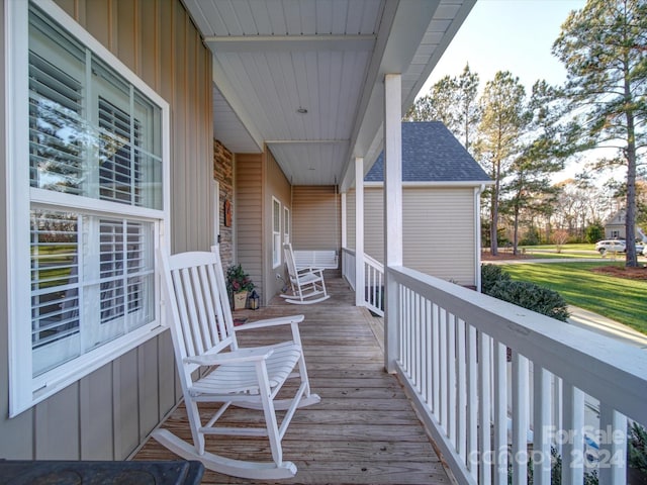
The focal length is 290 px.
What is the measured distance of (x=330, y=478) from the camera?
4.47 feet

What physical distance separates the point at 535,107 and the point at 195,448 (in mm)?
3908

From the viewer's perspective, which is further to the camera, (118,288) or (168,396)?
(168,396)

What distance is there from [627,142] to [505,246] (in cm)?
398

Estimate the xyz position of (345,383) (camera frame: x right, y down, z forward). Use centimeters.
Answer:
(17, 108, 222)

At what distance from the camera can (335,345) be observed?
3018mm

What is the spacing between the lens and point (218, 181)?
3957 mm

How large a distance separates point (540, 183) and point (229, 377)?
150 inches

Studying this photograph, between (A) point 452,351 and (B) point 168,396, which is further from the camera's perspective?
(B) point 168,396

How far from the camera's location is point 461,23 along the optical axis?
5.97 feet

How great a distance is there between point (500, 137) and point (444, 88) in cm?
1166

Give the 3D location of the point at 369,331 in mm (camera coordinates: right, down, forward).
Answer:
(545, 1061, 3434)

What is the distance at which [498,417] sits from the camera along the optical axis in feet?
3.30

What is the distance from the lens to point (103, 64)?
132cm

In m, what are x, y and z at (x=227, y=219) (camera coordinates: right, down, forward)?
(-1.41, -0.34, 4.29)

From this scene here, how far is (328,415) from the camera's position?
182 centimetres

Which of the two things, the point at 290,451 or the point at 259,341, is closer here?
the point at 290,451

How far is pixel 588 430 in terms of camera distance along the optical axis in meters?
0.80

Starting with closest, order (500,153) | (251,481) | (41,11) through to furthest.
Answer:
(41,11)
(251,481)
(500,153)

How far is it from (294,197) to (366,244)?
2.46 metres

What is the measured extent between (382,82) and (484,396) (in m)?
2.28

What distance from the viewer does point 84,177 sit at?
1.22 m

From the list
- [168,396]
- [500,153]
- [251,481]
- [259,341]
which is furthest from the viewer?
[500,153]
